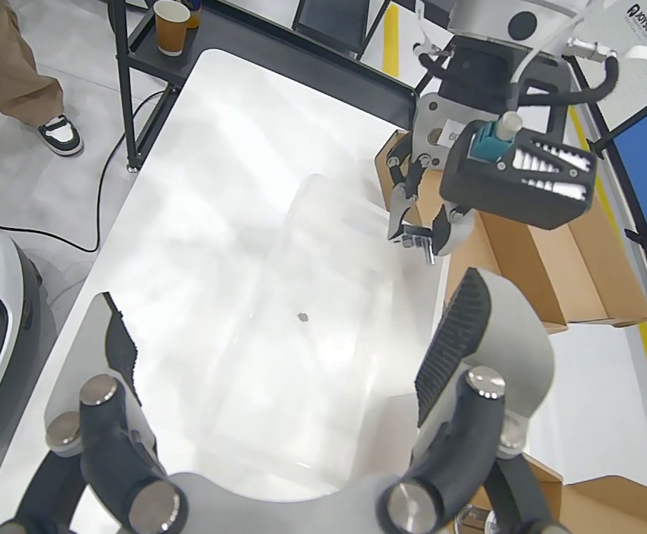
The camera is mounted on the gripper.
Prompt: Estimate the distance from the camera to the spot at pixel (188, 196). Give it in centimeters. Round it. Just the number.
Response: 40

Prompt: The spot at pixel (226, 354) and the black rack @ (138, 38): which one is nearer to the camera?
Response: spot at pixel (226, 354)

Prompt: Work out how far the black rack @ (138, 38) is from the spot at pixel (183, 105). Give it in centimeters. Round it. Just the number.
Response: 45

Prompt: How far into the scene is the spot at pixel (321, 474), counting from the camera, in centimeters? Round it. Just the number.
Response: 35

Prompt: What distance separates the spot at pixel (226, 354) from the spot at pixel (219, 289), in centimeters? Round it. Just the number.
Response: 7

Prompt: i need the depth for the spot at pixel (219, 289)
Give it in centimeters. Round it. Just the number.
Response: 38

